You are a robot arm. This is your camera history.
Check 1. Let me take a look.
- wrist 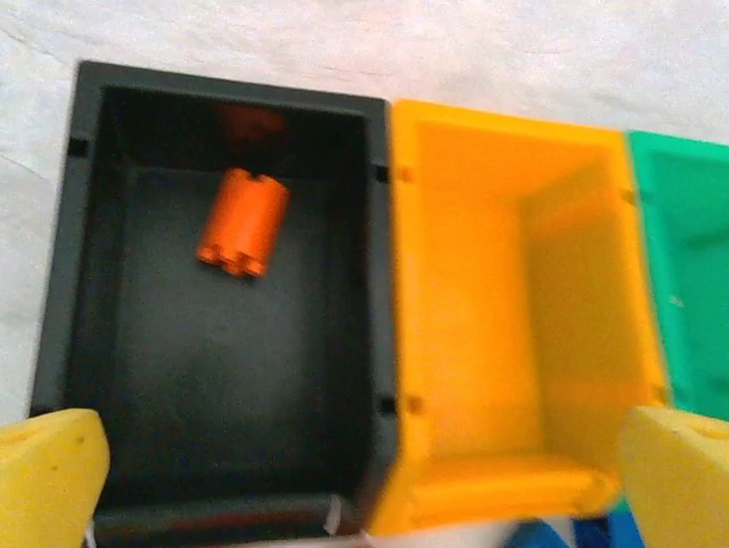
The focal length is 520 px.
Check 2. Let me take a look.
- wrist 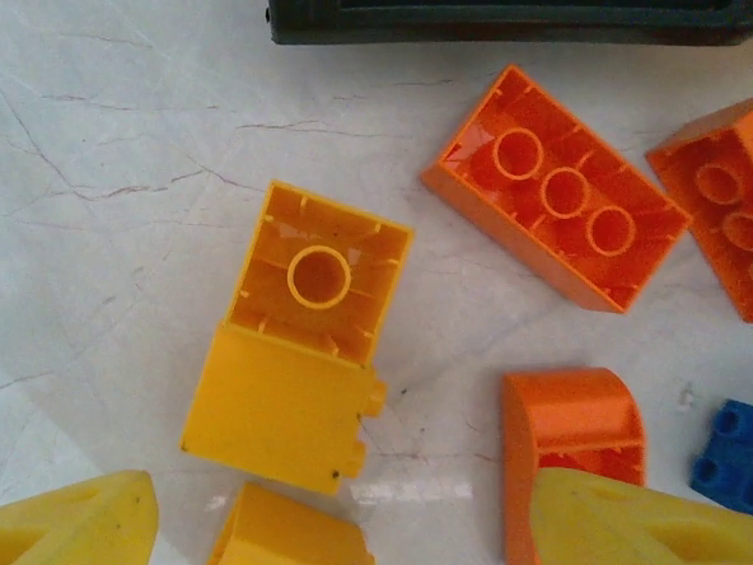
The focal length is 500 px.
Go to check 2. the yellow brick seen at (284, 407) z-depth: 11.2 centimetres
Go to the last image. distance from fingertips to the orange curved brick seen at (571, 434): 7.3 centimetres
